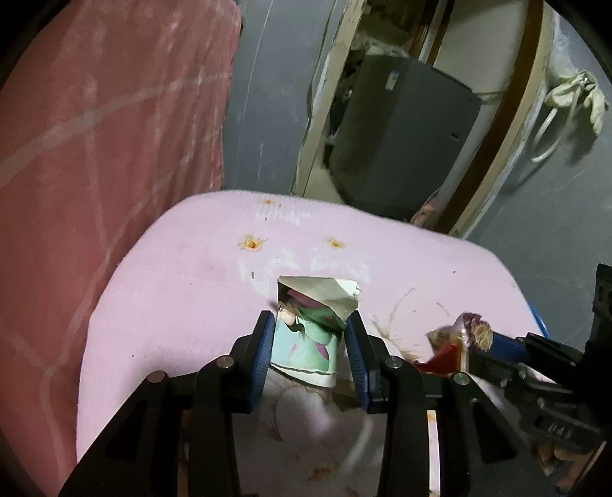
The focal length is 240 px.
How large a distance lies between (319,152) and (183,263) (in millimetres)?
1484

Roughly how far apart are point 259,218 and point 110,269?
130mm

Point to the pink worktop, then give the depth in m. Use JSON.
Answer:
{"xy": [184, 291], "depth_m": 0.122}

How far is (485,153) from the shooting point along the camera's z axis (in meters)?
0.665

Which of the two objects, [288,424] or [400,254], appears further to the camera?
[400,254]

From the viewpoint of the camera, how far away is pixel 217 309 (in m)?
0.120

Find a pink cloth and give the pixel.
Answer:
(107,126)

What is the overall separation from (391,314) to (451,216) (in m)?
0.943

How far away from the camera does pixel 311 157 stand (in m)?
0.578

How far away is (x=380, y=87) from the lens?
836mm

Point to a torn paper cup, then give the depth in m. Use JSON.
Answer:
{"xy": [306, 340], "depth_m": 0.117}

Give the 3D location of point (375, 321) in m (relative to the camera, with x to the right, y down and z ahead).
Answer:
(0.046, 0.043, 0.150)

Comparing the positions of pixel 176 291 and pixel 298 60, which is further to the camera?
pixel 298 60

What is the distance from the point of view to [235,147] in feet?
1.698

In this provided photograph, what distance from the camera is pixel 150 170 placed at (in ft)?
0.576

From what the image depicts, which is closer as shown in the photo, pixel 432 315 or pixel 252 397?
pixel 252 397

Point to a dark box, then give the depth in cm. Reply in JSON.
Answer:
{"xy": [402, 142], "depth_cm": 89.1}

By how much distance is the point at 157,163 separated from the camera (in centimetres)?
18.8

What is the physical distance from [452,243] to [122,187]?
1.173 feet

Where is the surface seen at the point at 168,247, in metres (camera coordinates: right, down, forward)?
(-0.096, -0.007, 0.142)

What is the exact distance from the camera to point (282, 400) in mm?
94
